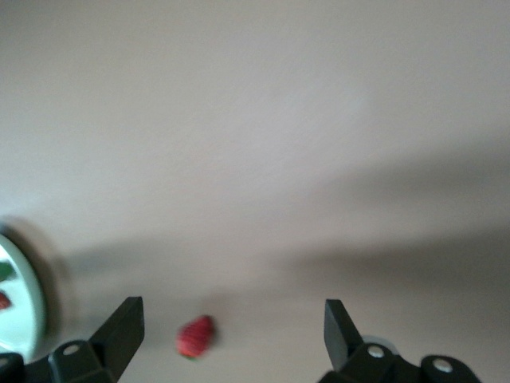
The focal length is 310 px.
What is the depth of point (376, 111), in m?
0.220
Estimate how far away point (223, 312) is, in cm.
29.1
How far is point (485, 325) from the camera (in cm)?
21.8
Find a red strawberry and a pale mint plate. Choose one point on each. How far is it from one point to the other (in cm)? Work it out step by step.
Red strawberry: at (195, 335), depth ≈ 27.7 cm
Pale mint plate: at (21, 321), depth ≈ 37.4 cm
Difference across the image ≈ 23.4 cm
Depth difference = 37.4 - 27.7 = 9.7 cm
Straight-line distance = sqrt(difference across the image^2 + depth difference^2) = sqrt(23.4^2 + 9.7^2) = 25.3 cm
